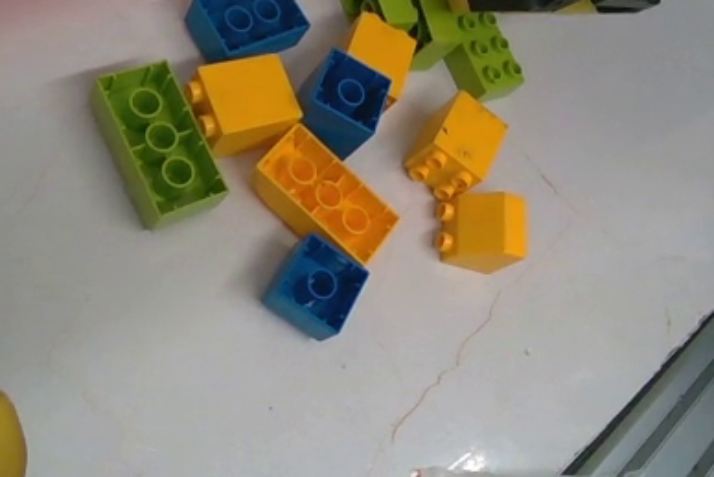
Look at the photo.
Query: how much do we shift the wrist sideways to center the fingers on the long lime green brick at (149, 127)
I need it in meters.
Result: Best guess: 0.092 m left.
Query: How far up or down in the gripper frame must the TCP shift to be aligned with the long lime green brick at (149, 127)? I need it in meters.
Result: Go 0.044 m down.
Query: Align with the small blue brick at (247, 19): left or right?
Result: Left, I think.
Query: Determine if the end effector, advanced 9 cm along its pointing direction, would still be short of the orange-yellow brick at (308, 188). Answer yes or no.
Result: Yes
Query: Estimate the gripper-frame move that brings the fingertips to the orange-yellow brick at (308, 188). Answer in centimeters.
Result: The gripper should go 3.0 cm left, 8.0 cm down and 21.2 cm forward.
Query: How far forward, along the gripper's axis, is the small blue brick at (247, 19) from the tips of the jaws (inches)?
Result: Close to 10.2 in.
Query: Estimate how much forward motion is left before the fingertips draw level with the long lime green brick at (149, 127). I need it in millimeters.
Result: Roughly 198 mm.
